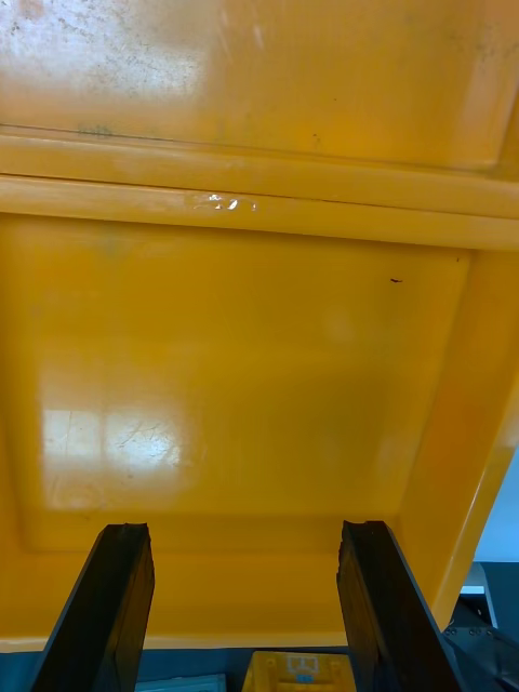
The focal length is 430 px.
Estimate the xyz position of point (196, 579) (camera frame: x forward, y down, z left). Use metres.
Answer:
(0.329, 0.190, 0.041)

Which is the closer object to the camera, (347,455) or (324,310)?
(324,310)

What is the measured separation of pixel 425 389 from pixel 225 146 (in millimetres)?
209

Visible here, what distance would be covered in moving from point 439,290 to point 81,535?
32.1 centimetres

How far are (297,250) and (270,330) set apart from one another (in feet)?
0.18

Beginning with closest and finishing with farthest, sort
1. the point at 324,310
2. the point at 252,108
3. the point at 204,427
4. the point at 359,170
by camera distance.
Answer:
the point at 359,170 < the point at 252,108 < the point at 324,310 < the point at 204,427

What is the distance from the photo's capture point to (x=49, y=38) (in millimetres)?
208

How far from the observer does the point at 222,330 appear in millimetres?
272

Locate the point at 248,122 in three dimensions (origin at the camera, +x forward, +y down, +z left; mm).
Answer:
(228, -115, 1)

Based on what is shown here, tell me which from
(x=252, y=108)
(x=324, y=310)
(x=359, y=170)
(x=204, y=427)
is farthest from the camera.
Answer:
(x=204, y=427)

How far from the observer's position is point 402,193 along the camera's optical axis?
0.18 meters

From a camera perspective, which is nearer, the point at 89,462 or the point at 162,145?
the point at 162,145

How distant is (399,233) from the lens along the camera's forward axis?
192 millimetres

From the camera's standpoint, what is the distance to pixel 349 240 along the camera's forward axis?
0.840 ft

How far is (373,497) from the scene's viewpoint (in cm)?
33.6

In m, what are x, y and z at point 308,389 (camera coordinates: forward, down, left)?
(0.294, 0.037, -0.041)

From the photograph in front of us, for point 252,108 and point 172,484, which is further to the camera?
point 172,484

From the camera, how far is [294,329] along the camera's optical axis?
276mm

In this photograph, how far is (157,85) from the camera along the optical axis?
219mm

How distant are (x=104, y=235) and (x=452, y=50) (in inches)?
8.39

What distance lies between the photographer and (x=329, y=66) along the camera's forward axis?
22.0 cm

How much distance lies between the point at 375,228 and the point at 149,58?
144 mm

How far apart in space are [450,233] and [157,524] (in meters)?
0.29
